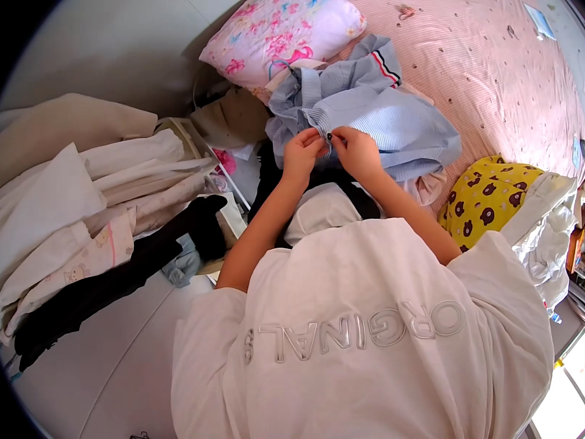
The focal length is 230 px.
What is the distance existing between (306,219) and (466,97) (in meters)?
0.73

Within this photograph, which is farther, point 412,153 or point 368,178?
point 412,153

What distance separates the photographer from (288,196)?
360 millimetres

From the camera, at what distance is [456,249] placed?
0.988 ft

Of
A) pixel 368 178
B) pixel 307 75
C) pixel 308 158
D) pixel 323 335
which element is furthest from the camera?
pixel 307 75

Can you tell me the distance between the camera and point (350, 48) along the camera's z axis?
0.51 metres

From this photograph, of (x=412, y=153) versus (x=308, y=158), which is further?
(x=412, y=153)

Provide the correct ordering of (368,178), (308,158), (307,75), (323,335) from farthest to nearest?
1. (307,75)
2. (308,158)
3. (368,178)
4. (323,335)

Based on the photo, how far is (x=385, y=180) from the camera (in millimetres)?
317

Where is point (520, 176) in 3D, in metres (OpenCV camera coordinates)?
(0.561, -0.120, 0.332)

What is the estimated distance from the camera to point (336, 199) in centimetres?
35.5

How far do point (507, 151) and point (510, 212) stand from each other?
50.7cm

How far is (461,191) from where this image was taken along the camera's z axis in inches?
21.42

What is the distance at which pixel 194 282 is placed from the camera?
84.7 cm

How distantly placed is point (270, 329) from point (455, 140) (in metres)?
0.57

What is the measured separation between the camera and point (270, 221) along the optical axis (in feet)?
1.16

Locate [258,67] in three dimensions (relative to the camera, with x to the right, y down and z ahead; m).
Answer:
(-0.098, -0.395, 0.483)

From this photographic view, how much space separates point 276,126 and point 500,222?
0.62 metres

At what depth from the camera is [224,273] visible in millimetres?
346

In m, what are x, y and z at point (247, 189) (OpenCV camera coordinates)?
(-0.240, -0.161, 1.185)

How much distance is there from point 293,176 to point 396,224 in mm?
188

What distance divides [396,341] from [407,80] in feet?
2.31
